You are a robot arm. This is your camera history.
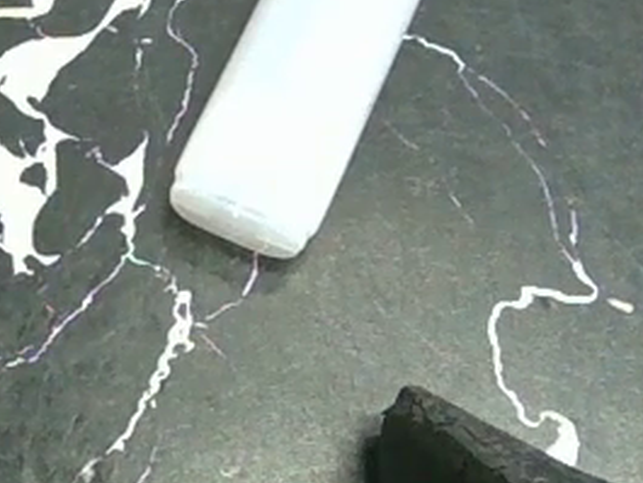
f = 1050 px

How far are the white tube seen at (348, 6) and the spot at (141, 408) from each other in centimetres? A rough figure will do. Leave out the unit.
7
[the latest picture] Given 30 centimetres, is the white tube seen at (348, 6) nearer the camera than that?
yes
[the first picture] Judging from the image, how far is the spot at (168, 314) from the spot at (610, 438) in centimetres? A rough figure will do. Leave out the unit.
7
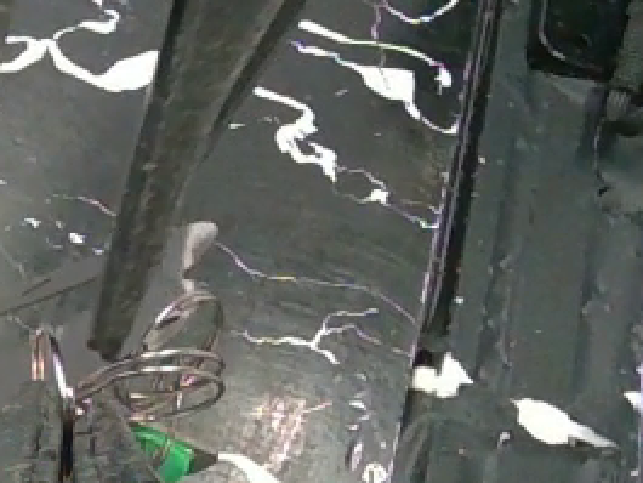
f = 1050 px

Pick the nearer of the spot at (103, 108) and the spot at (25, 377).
spot at (25, 377)
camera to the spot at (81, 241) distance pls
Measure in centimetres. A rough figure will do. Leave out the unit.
30
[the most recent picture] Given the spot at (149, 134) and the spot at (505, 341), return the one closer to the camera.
spot at (149, 134)
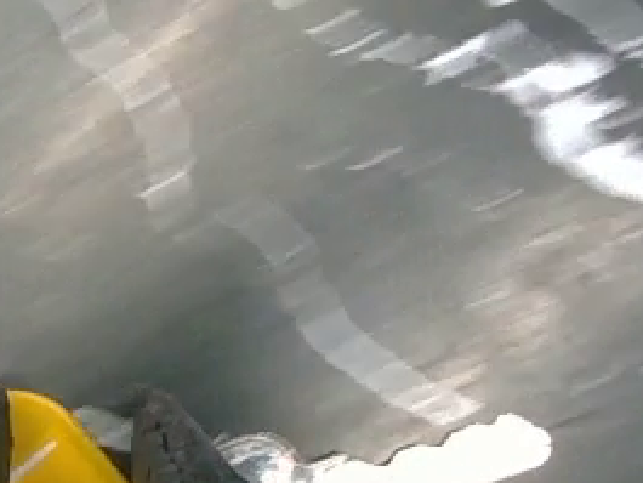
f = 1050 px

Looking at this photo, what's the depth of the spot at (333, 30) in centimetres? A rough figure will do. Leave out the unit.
15
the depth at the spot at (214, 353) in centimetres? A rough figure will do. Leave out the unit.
15
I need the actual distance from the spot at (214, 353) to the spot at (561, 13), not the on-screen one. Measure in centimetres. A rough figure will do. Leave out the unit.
7
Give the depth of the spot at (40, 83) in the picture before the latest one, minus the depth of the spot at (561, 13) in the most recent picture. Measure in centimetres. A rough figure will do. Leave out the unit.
16
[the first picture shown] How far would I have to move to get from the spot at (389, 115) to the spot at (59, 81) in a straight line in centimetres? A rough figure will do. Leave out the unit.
5
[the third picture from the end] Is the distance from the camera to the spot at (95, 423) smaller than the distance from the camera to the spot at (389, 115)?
yes
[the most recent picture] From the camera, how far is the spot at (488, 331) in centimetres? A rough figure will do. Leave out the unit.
16
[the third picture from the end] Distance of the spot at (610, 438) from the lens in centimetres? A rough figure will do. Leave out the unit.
17
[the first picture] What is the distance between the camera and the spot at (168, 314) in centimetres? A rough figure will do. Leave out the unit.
16
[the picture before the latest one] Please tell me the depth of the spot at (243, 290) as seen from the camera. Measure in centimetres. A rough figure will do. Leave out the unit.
31
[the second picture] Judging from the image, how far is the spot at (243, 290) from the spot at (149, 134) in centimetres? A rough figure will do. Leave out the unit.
18
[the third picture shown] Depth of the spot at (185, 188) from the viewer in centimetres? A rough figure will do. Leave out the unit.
15
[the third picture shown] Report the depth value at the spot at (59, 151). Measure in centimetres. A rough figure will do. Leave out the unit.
15
